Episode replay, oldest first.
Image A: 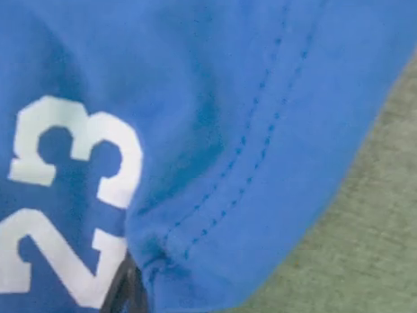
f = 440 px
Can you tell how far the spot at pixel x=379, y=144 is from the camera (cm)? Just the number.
9.2

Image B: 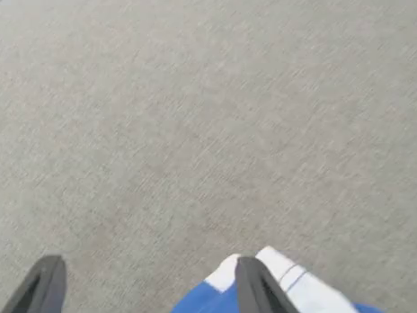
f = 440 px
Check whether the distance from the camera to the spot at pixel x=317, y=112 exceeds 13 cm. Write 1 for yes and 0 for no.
1

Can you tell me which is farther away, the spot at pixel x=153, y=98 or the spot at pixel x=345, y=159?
spot at pixel x=153, y=98

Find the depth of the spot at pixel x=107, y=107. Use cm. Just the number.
34.1

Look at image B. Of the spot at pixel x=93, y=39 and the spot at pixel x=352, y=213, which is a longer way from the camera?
spot at pixel x=93, y=39

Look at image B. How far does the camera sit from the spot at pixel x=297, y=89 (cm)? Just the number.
30.8

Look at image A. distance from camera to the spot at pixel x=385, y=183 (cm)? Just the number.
9.3

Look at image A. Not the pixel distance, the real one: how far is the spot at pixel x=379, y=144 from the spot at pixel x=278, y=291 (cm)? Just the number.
3.7

